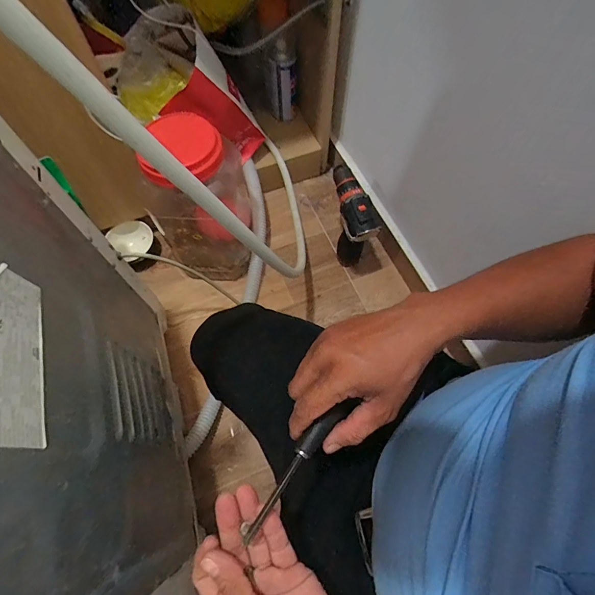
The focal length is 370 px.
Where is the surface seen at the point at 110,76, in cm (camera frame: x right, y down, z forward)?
(-31.9, -37.7, 63.0)

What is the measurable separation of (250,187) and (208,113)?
0.577 ft

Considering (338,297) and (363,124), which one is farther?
(363,124)

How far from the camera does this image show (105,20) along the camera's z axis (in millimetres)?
746

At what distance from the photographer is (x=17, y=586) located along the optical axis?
0.21 m

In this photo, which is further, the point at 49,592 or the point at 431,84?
the point at 431,84

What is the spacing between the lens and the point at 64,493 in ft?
0.90

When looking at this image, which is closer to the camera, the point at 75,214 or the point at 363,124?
the point at 75,214

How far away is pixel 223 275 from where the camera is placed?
0.84 meters

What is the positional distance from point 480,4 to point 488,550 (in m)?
0.48

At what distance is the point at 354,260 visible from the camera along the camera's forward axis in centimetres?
90.7

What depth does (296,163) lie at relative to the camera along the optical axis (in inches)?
38.43

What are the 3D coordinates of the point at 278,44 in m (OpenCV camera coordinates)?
(-0.040, -0.542, 0.792)

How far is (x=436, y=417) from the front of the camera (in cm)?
34.2

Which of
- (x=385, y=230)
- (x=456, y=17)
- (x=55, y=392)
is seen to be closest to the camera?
(x=55, y=392)

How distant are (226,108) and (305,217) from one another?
31.9cm

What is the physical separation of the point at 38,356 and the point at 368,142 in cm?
98.8

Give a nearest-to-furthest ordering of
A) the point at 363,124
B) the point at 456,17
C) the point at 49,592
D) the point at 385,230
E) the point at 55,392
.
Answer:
the point at 49,592, the point at 55,392, the point at 456,17, the point at 385,230, the point at 363,124

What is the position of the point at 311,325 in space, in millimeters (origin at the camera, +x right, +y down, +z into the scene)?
(21, 44, 575)

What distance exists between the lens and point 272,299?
2.779 ft

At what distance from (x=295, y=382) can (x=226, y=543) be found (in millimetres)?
139

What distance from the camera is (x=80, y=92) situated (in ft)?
0.71

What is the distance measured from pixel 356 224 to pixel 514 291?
1.324 ft
